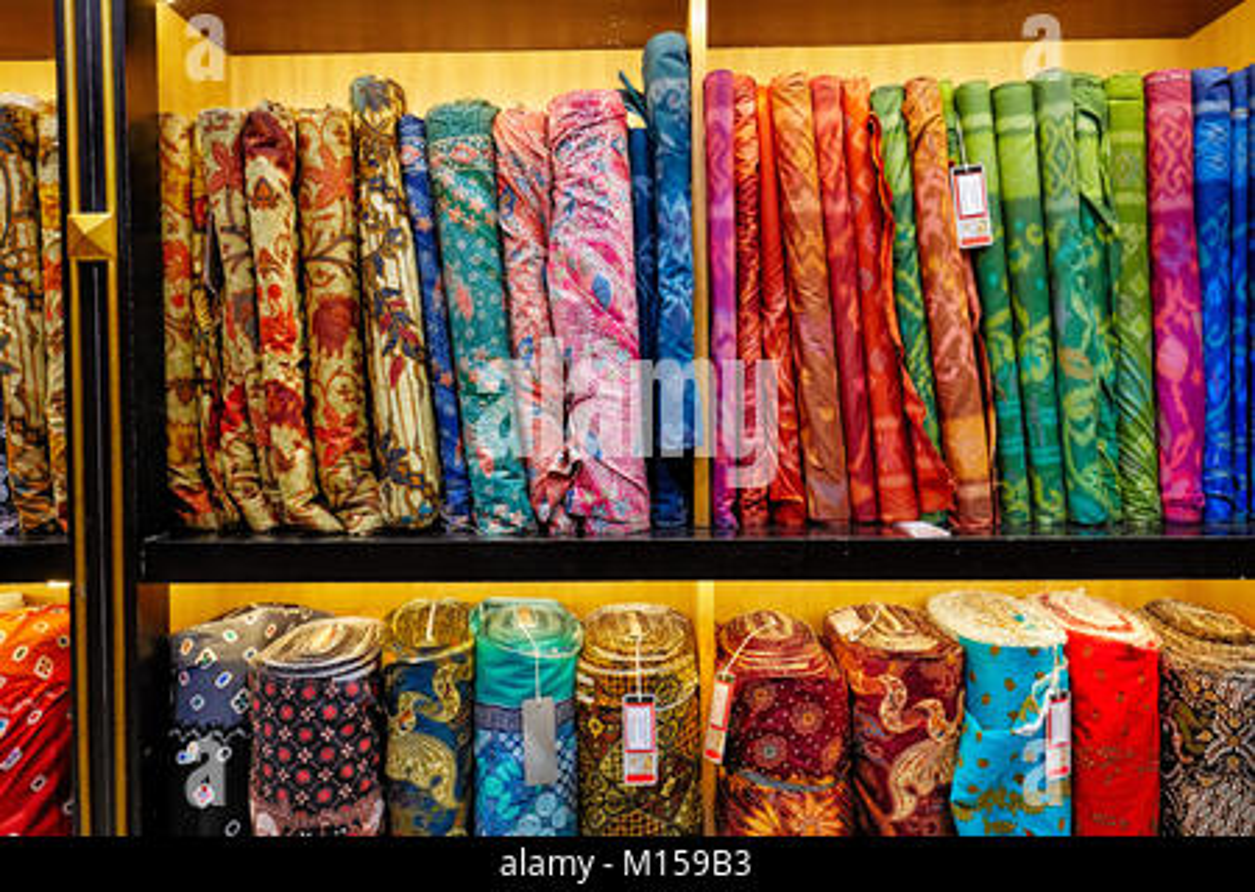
1. The pink batik fabric roll at column 1175, row 288 — how wide is it in reality? Give it in cm.
5.3
2. Give me a length estimate for the gold patterned fabric roll at column 391, row 313. Give it in cm.
53.5
3. The purple batik fabric roll at column 723, row 288: how long? Give it in cm.
53.9
4. how wide would u say the gold patterned fabric roll at column 391, row 313 is
Give it in cm.
6.0
